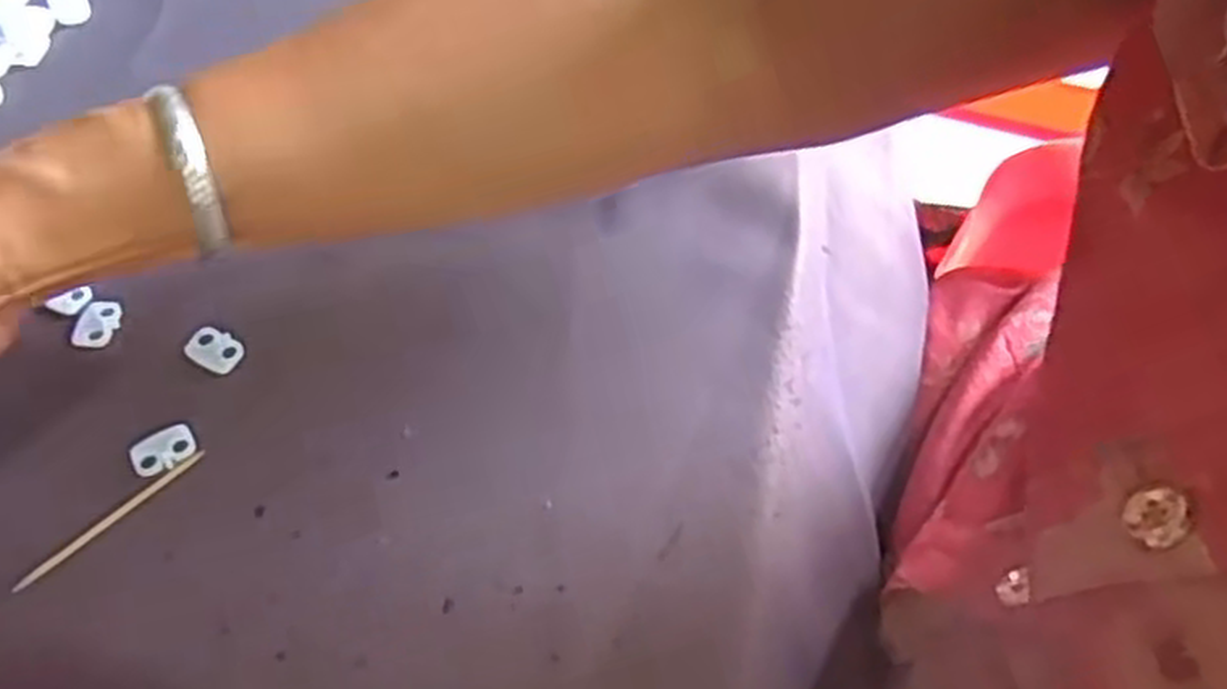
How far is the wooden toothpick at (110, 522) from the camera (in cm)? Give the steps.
Edge pixels: (12, 592), (203, 450)
Real size ~ 7.1 cm
Apparent size = sqrt((203 - 12)**2 + (592 - 450)**2) = 238 px
Focal length ~ 1070 px
Depth = focal length * real size / apparent size = 1070 * 7.1 / 238 = 31.9 cm
